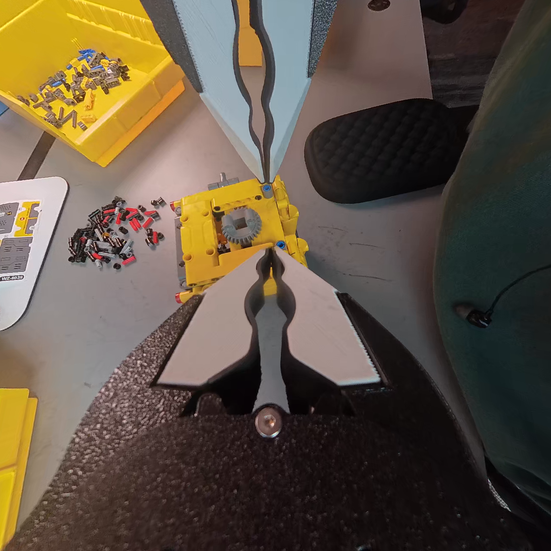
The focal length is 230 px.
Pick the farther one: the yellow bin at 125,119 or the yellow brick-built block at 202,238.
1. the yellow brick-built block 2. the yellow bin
2.
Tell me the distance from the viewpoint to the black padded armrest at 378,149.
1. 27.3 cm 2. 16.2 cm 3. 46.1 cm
1.
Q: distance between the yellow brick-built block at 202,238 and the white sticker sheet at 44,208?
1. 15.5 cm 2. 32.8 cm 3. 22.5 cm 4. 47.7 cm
2.
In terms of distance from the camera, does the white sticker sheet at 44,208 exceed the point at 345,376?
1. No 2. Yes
2.
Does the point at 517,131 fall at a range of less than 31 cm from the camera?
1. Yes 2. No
1.
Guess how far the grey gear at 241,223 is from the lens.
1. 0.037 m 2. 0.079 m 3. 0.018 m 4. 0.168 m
4.
